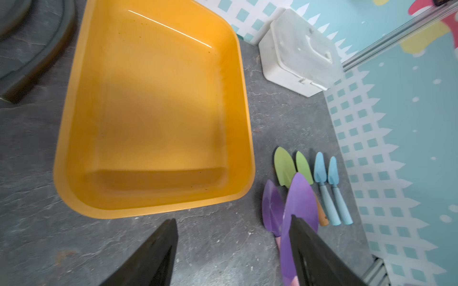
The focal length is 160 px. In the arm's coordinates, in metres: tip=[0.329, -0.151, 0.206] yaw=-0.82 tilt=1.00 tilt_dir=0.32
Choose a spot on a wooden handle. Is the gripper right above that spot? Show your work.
Wooden handle: pixel (326, 222)
Spot straight below the gripper: (162, 219)
Offset right in the picture ≈ 0.405 m
Offset up in the picture ≈ -0.016 m
Picture right, in the arm's axes = (cos(yaw), sin(yaw)) = (cos(-0.82), sin(-0.82)) = (0.682, -0.731)
Picture up, in the arm's axes = (-sin(yaw), cos(yaw)) = (0.731, 0.682)
Move = offset right * picture right + offset up * picture up = 0.405 * (0.682, -0.731) + (-0.016) * (0.731, 0.682) = (0.265, -0.307) m
New position = tip + move = (0.329, -0.151) + (0.265, -0.307) = (0.594, -0.458) m
Length of the move = sqrt(0.265^2 + (-0.307)^2) = 0.406 m
Lined up (within 0.02 m)? 0.406 >= 0.02, so no
